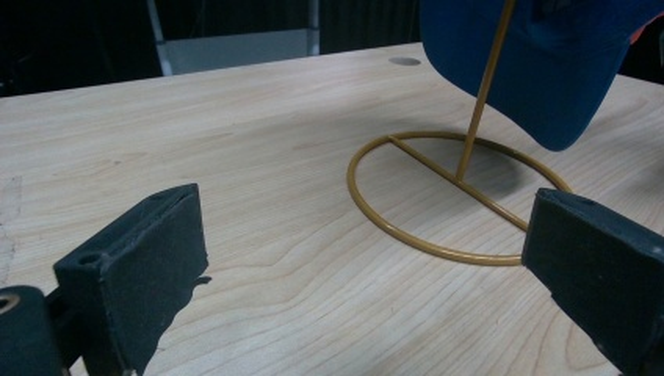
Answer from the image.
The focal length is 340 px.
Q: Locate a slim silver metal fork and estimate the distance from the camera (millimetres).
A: I don't see the slim silver metal fork anywhere in the frame.
